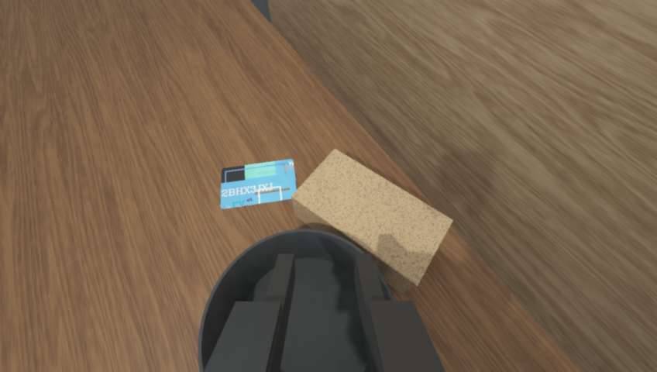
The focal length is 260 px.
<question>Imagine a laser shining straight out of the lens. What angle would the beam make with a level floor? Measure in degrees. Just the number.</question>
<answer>61</answer>
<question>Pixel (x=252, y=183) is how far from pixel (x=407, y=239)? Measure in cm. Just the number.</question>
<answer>18.3</answer>
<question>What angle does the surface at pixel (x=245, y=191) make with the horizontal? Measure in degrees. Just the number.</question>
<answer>0</answer>
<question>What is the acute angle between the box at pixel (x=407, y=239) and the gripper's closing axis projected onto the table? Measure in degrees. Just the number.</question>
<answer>37</answer>
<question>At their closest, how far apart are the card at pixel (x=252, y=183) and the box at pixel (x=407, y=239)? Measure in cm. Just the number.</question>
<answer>1.4</answer>
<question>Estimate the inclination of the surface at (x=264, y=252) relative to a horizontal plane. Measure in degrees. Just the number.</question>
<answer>89</answer>
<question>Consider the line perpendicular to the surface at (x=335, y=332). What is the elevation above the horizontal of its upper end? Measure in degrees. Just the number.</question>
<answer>90</answer>
